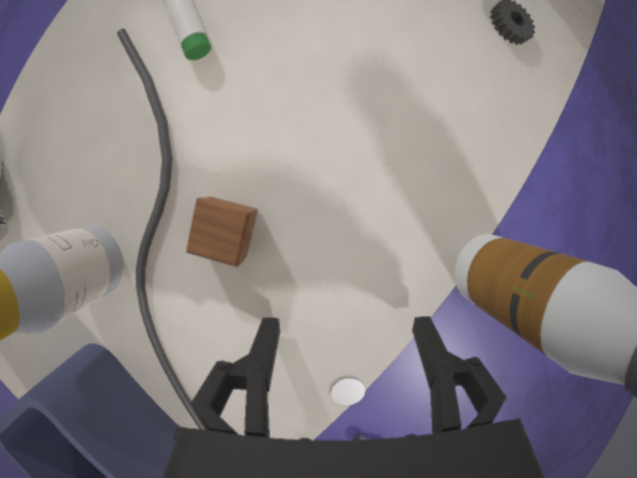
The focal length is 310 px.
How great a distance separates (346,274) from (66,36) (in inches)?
9.79

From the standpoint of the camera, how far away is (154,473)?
4.99 inches

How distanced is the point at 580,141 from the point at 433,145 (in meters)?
0.129

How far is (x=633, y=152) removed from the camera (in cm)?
16.3

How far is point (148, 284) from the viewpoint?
6.25 inches

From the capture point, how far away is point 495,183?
0.160 meters

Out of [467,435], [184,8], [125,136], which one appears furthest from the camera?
[125,136]

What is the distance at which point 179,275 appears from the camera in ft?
0.521

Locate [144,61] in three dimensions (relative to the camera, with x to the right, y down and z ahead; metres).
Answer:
(-0.100, -0.103, 0.139)

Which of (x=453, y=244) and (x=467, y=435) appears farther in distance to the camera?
(x=453, y=244)

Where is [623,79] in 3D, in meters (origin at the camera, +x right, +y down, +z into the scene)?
(0.276, -0.144, 0.153)

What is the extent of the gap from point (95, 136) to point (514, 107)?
0.255 meters

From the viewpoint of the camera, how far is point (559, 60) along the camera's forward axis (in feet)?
0.487

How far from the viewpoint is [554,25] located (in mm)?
144

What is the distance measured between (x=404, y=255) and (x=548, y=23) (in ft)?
0.688

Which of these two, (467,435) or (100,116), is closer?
(467,435)

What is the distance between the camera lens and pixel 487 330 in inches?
6.92
